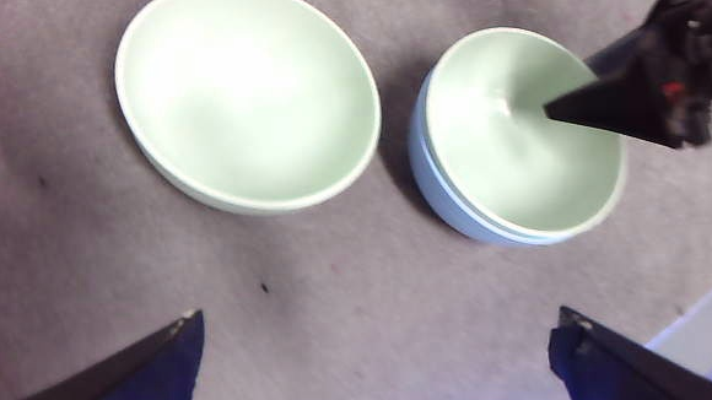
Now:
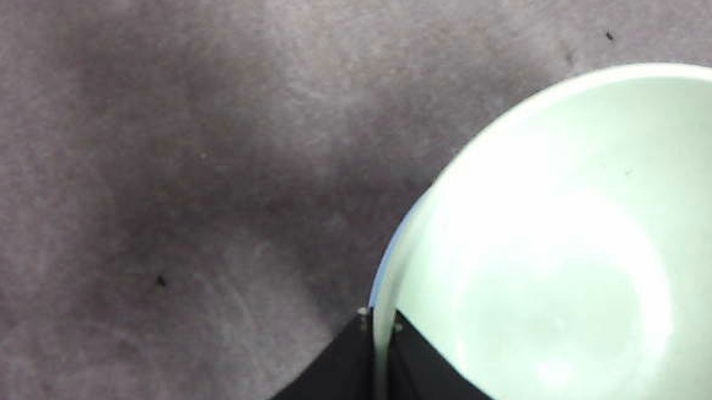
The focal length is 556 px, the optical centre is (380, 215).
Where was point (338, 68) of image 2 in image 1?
[379, 27]
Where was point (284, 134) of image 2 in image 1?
hidden
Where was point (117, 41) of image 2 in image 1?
out of view
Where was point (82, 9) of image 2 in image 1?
out of view
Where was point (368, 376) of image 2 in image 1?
on the gripper
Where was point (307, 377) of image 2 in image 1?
on the gripper
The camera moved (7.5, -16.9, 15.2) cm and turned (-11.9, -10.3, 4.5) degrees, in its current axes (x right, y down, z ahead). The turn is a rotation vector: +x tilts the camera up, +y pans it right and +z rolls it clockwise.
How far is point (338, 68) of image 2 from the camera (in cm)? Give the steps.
In image 1: (379, 27)
Lens distortion: small
With the camera's turn undone = (379, 27) rotated by (11.9, 10.3, -4.5) degrees = (464, -121)
Disparity in y = -121 - 68 = -189 px
Pixels from centre = -121 - 215 = -336 px
Depth = (focal length * move down - pixels from centre * move ahead) / disparity = (556 * (-16.9) - (-336) * 15.2) / (-189) = (-9396.4 - (-5107.2)) / (-189) = -4289.2 / (-189) = 22.7 cm
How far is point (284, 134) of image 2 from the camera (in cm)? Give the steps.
In image 1: hidden, so can't triangulate
Depth by eye ~ 21.8 cm
